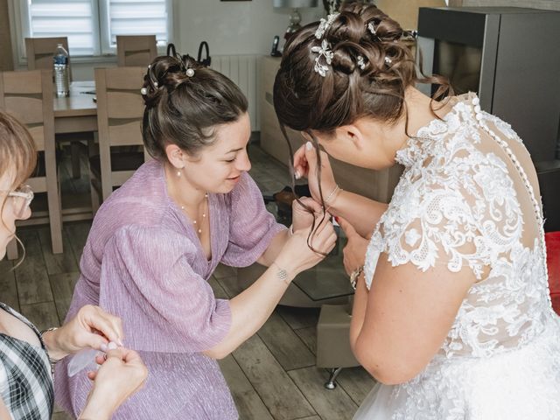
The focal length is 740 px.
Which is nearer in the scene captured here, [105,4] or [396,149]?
[396,149]

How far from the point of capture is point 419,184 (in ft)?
3.82

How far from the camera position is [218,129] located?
163cm

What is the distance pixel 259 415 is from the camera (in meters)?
2.55

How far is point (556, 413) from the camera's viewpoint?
1336 millimetres

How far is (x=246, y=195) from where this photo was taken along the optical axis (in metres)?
1.86

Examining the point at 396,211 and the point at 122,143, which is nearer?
the point at 396,211

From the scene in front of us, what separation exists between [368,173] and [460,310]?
259 cm

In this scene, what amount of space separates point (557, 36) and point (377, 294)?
2.01 meters

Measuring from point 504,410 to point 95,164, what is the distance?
338 cm

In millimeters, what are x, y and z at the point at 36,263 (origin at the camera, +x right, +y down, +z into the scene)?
(-1280, 283, 3881)

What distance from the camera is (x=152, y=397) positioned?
166 cm

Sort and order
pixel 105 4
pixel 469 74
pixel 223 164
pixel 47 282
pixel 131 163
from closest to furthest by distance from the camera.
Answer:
pixel 223 164, pixel 469 74, pixel 47 282, pixel 131 163, pixel 105 4

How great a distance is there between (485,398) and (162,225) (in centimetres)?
73

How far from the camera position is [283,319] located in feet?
10.6

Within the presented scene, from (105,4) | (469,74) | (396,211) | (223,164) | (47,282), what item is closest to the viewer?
(396,211)

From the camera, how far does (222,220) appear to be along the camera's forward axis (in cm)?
182

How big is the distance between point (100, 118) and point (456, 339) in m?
3.00

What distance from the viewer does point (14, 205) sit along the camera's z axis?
109 cm

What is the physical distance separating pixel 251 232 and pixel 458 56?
1.45m

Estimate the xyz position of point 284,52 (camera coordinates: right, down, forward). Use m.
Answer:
(0.01, -0.28, 1.29)

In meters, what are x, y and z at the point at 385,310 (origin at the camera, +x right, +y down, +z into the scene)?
(0.16, 0.15, 1.14)

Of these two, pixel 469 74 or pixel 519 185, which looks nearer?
pixel 519 185
